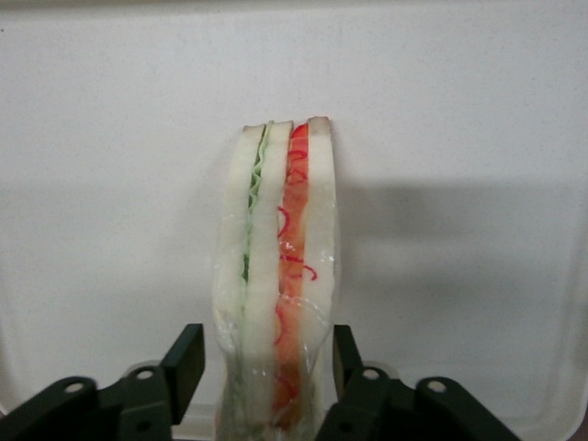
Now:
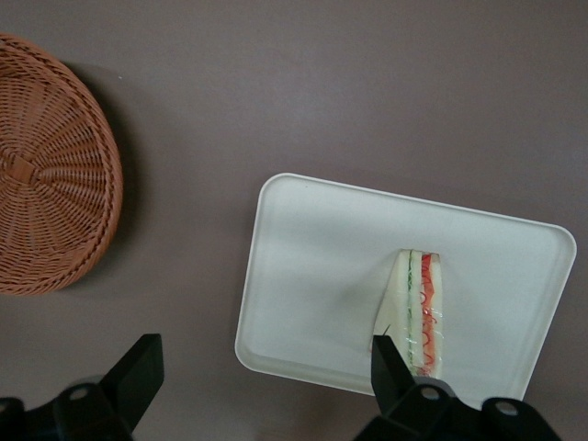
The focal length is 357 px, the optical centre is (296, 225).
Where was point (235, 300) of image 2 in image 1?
out of view
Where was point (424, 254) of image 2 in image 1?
[295, 127]
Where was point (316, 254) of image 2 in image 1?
[78, 180]
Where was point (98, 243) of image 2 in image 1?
out of view
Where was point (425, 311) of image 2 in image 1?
[286, 251]
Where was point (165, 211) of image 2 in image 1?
out of view
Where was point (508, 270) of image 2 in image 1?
[500, 121]
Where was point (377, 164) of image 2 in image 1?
out of view
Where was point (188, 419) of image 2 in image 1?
out of view
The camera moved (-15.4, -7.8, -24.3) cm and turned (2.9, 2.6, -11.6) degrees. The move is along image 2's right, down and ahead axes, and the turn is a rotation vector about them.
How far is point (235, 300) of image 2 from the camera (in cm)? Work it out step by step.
Match in image 1: out of view, so can't triangulate
Depth: about 46.6 cm
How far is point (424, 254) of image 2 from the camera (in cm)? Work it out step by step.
Match in image 1: (295, 127)
Lens distortion: small
Corrected for the turn = (295, 127) rotated by (-2.9, -2.6, 11.6) degrees = (297, 146)
Shift in x = 297 - 424 = -127 px
Pixels from centre = 297 - 296 = 1 px
Depth = (focal length * move right - pixels from centre * move ahead) / shift = (357 * (-15.4) - 1 * (-24.3)) / (-127) = (-5497.8 - (-24.3)) / (-127) = -5473.5 / (-127) = 43.1 cm
